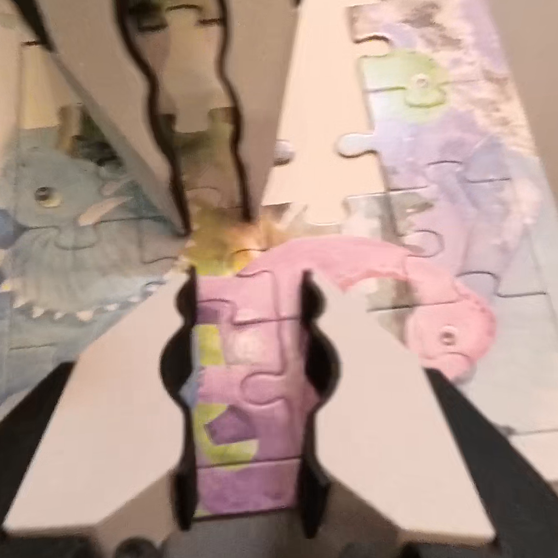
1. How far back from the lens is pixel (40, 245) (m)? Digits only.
0.160
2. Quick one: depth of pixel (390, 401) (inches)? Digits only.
3.3
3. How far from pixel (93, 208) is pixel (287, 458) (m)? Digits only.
0.116
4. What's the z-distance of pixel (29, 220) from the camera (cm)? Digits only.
16.4
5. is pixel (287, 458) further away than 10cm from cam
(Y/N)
Y
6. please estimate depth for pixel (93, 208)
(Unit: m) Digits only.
0.167
